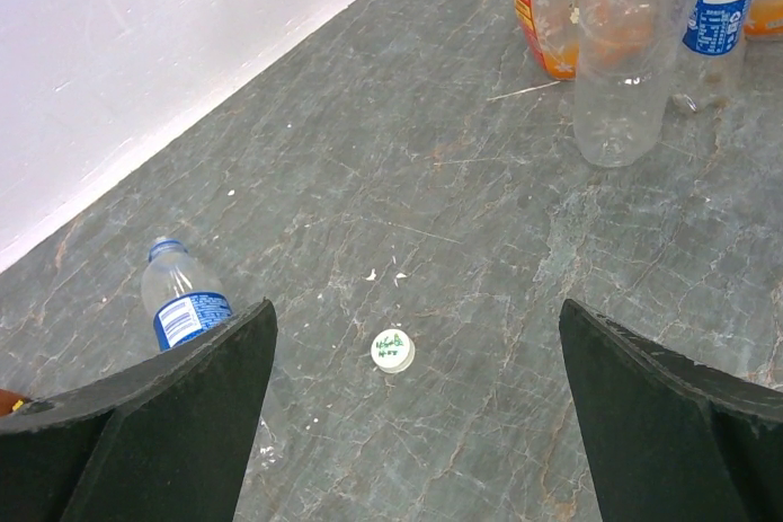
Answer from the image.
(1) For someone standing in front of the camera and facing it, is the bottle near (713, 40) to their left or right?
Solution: left
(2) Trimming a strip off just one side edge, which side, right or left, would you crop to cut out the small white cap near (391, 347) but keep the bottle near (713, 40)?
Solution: left
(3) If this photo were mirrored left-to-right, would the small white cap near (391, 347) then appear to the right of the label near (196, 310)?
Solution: no
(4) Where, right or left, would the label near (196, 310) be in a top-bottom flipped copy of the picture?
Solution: left
